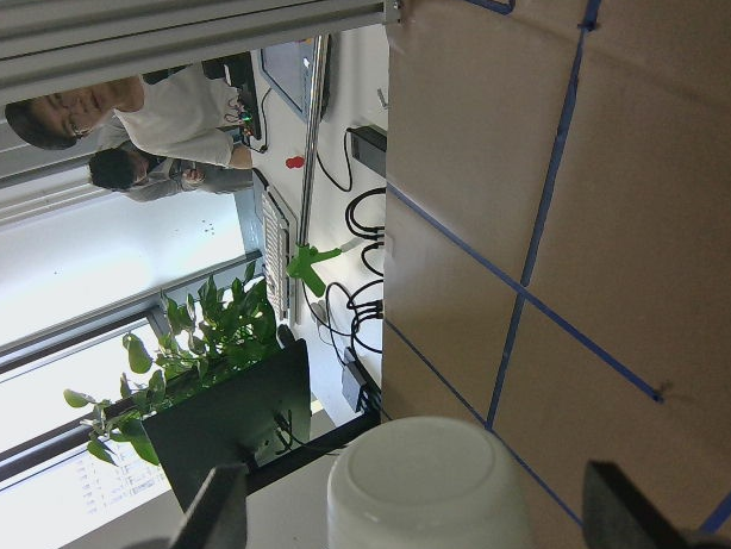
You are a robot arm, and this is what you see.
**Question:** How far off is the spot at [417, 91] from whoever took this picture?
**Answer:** 57.6 cm.

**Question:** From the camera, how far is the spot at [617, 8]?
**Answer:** 36.3 cm.

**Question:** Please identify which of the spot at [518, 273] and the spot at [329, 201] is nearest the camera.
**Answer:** The spot at [518, 273].

